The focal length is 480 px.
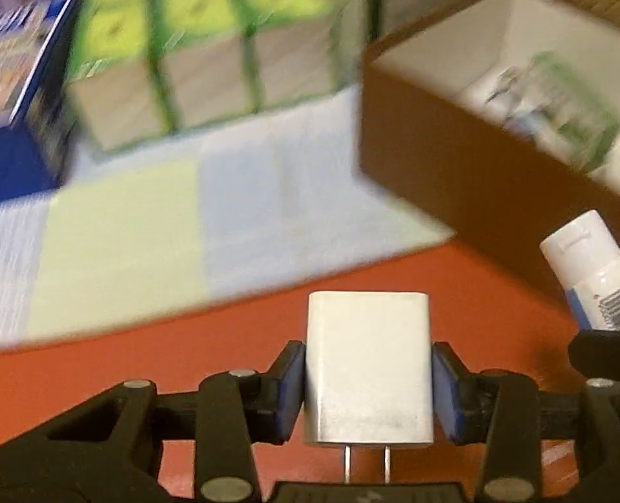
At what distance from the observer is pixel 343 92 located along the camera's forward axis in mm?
466

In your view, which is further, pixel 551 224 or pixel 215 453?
pixel 551 224

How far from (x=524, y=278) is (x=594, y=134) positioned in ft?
0.514

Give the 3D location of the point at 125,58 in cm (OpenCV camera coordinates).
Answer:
(-15.9, -15.9, 36.2)

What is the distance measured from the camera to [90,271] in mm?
352

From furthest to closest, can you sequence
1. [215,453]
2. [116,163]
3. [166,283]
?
1. [116,163]
2. [166,283]
3. [215,453]

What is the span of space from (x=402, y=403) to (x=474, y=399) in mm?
33

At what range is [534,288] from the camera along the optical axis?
317mm

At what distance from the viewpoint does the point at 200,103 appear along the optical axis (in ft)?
1.378

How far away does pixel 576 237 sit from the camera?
155 millimetres

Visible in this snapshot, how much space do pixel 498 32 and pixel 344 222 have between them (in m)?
0.270

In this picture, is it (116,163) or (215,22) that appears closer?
(215,22)

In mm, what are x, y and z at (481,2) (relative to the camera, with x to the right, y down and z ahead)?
(151, -229, 379)

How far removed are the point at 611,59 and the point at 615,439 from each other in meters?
0.447

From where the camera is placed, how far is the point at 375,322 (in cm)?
14.2

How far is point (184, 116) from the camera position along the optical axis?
427 mm

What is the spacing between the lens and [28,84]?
0.364 metres

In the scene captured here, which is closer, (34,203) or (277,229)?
(277,229)

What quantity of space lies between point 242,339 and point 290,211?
0.112m

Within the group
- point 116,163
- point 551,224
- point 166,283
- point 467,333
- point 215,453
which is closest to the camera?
point 215,453

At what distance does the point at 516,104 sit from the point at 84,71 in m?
0.365

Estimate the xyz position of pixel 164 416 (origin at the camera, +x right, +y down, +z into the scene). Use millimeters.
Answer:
(-32, 35, 95)

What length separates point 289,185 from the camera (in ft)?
1.287
